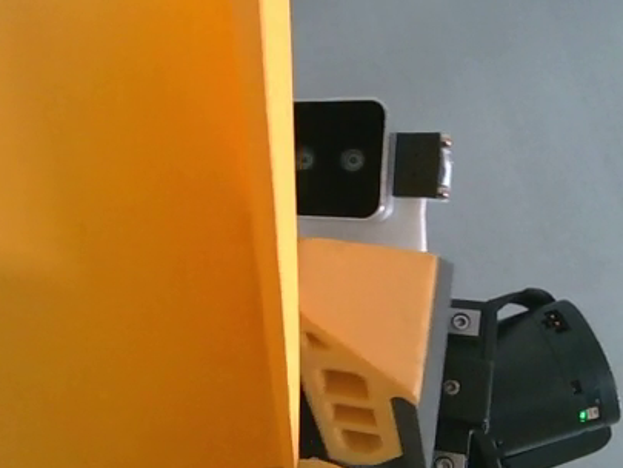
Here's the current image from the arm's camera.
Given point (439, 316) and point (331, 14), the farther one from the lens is point (331, 14).
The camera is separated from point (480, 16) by 755 mm.
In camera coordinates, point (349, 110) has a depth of 213 mm.
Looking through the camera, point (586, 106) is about 750 mm away.
